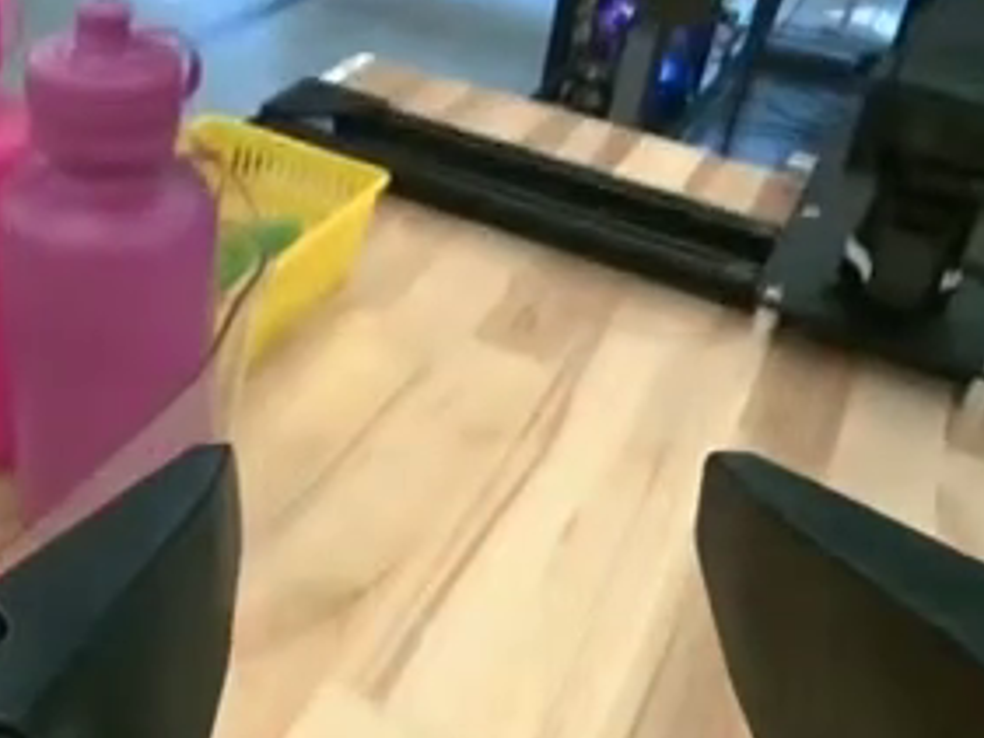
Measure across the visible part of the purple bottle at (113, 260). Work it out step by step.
True size ~ 6.6 cm
Edges: (1, 260), (211, 260)
Apparent size = 211 - 1 = 210 px
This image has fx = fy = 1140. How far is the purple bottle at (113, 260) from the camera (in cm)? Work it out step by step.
Distance from the camera = focal length * true size / apparent size = 1140 * 6.6 / 210 = 35.8 cm
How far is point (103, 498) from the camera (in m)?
0.348
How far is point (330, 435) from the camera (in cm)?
49.2
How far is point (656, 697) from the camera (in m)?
0.390
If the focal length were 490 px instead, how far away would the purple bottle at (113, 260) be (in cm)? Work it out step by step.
Distance from the camera = focal length * true size / apparent size = 490 * 6.6 / 210 = 15.4 cm
